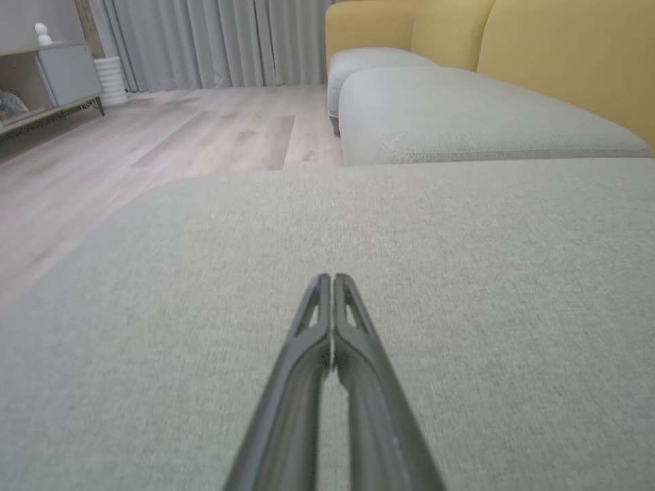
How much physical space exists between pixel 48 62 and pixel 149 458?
268.6 centimetres

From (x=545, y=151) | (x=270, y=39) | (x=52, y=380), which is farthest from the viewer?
(x=270, y=39)

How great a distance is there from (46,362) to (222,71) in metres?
3.732

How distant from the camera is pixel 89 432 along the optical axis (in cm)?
16.0

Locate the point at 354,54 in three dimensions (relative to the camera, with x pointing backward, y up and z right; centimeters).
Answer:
(-213.2, 121.0, 17.0)

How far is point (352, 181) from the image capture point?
1.272 ft

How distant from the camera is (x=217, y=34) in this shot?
3.184m

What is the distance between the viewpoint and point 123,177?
144.2 cm

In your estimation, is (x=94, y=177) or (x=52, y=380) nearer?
(x=52, y=380)

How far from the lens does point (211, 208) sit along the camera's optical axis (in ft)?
1.155

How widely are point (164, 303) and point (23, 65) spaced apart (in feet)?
8.518

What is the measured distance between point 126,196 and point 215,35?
263.4 cm

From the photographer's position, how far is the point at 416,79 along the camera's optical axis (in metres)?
1.081

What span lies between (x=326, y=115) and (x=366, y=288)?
87.99 inches

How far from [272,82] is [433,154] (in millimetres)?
3288

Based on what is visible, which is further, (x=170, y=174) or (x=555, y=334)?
(x=170, y=174)

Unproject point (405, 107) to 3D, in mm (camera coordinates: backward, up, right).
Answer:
(-786, 323, 183)

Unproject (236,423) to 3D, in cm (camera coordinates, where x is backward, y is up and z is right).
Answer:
(-15.9, -8.7, -4.5)

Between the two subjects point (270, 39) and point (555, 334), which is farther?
point (270, 39)

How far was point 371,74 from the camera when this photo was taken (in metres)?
1.276

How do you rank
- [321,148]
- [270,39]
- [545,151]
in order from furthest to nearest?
[270,39]
[321,148]
[545,151]

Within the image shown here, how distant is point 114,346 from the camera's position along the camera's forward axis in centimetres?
20.2

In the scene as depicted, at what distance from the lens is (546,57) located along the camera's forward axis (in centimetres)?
100.1
